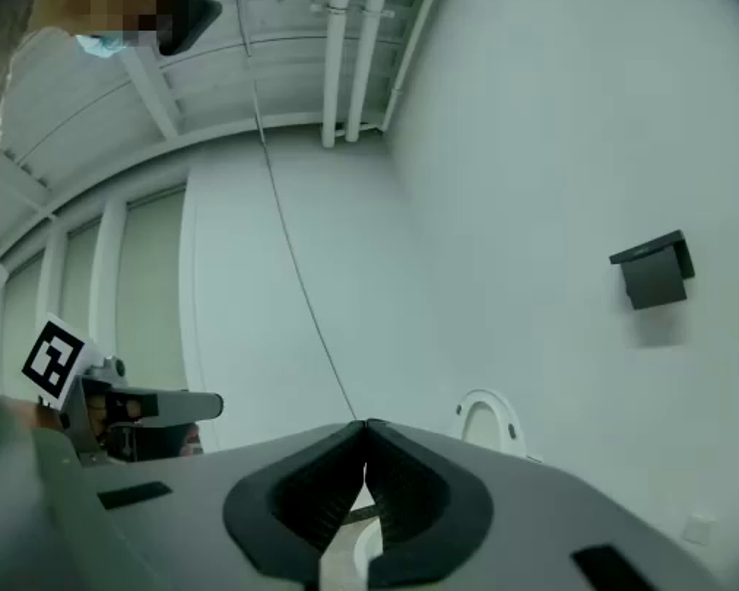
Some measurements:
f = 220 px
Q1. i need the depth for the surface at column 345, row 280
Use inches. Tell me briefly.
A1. The surface at column 345, row 280 lies at roughly 52.2 inches from the camera.

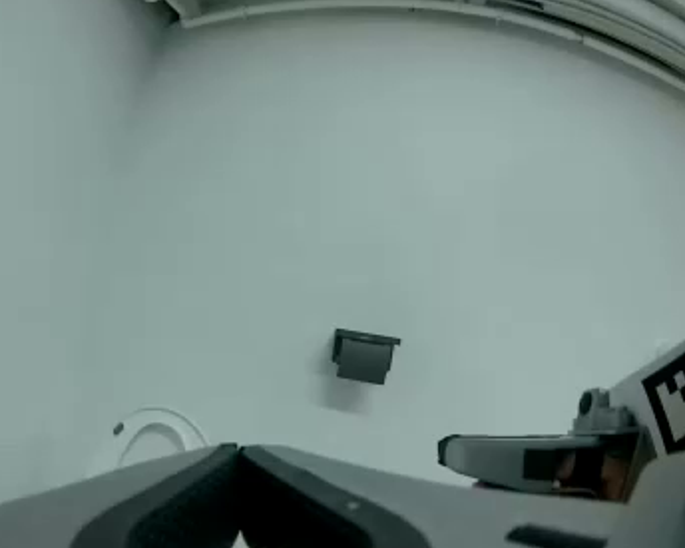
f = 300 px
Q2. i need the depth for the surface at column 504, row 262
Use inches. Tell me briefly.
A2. The surface at column 504, row 262 lies at roughly 39.0 inches from the camera.

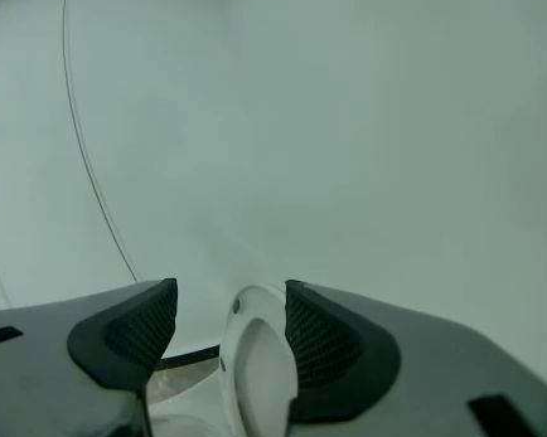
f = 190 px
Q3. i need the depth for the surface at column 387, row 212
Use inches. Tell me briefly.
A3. The surface at column 387, row 212 lies at roughly 15.1 inches from the camera.

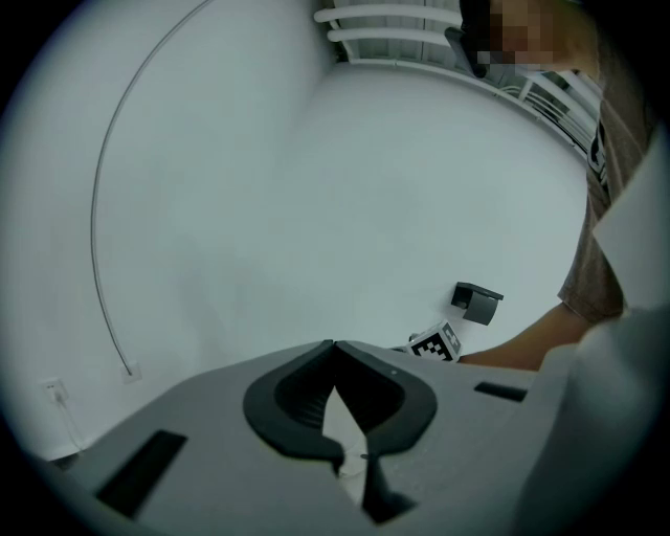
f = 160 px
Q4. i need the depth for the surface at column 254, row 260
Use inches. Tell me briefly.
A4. The surface at column 254, row 260 lies at roughly 31.6 inches from the camera.

